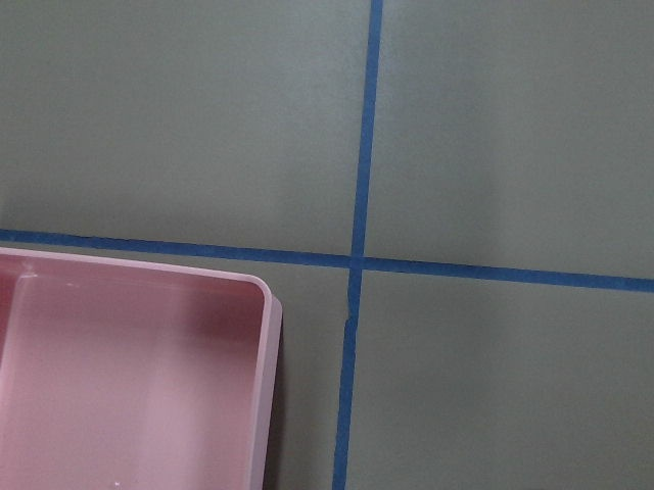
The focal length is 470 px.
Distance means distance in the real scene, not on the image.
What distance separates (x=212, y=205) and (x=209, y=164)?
0.04m

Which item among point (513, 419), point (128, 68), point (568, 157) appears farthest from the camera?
point (128, 68)

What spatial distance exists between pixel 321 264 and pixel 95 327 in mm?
190

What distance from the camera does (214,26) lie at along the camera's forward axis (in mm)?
415

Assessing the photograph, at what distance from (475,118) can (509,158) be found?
0.04m

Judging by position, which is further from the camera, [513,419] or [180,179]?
[180,179]

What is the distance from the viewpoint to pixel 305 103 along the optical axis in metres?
0.40

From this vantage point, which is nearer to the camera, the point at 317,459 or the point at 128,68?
the point at 317,459

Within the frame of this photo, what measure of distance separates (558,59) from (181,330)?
38.3cm

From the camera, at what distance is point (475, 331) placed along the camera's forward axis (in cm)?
37.0

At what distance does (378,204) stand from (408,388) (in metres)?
0.15

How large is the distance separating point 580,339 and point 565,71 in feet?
0.72

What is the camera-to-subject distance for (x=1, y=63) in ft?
1.39

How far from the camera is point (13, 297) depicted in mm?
390

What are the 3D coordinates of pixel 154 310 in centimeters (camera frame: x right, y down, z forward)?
(-14.1, 5.5, 38.3)

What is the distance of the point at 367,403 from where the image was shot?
367 mm

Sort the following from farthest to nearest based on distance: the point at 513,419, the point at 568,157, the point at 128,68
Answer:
the point at 128,68 → the point at 568,157 → the point at 513,419

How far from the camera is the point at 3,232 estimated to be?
1.315 feet

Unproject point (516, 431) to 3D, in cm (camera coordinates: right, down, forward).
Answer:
(14.3, 14.3, 35.9)

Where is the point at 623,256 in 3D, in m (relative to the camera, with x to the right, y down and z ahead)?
(0.233, 0.011, 0.371)

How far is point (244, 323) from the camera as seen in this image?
37.8 centimetres

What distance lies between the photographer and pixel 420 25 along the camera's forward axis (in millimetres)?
404
